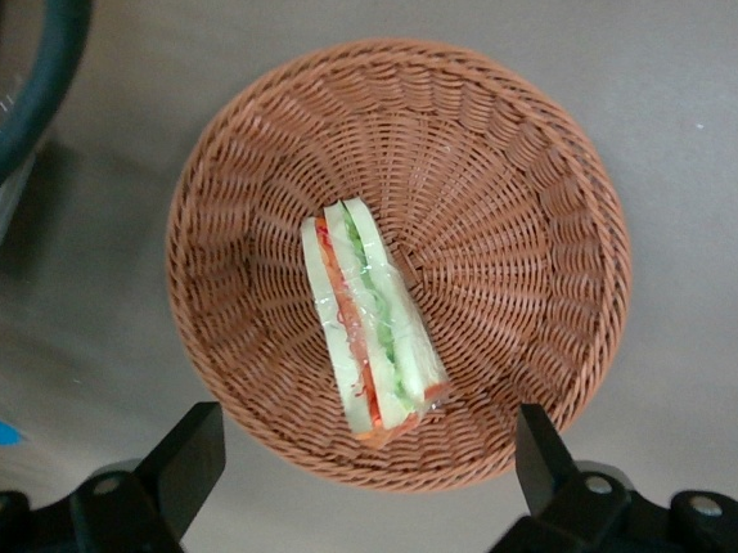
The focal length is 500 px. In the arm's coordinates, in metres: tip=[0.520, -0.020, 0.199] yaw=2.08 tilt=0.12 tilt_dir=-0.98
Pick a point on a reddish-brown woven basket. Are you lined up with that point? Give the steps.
Reddish-brown woven basket: pixel (511, 193)
Where the gripper would land: (416, 299)
Error right in the image ≈ 0.058 m
Error up in the image ≈ 0.059 m
Image right, in the arm's axes = (cos(yaw), sin(yaw)) = (cos(2.08), sin(2.08)) = (-0.487, 0.873)
Image up, in the arm's axes = (-sin(yaw), cos(yaw)) = (-0.873, -0.487)
Move = error right × image right + error up × image up = 0.058 × (-0.487, 0.873) + 0.059 × (-0.873, -0.487) = (-0.080, 0.022) m
New position = tip + move = (0.520, -0.020) + (-0.080, 0.022) = (0.440, 0.002) m
Length of the move = √((-0.080)² + 0.022²) = 0.083 m
Lined up (within 0.02 m)? 0.083 ≥ 0.02, so no
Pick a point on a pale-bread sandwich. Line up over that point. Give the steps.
Pale-bread sandwich: pixel (370, 323)
Where the gripper would land: (416, 299)
Error right in the image ≈ -0.022 m
Error up in the image ≈ -0.007 m
Image right, in the arm's axes = (cos(yaw), sin(yaw)) = (cos(2.08), sin(2.08)) = (-0.487, 0.873)
Image up, in the arm's axes = (-sin(yaw), cos(yaw)) = (-0.873, -0.487)
Move = error right × image right + error up × image up = -0.022 × (-0.487, 0.873) + (-0.007) × (-0.873, -0.487) = (0.017, -0.016) m
New position = tip + move = (0.520, -0.020) + (0.017, -0.016) = (0.537, -0.036) m
Length of the move = √(0.017² + (-0.016)²) = 0.023 m
Lined up before the move (within 0.02 m)? 0.023 ≥ 0.02, so no
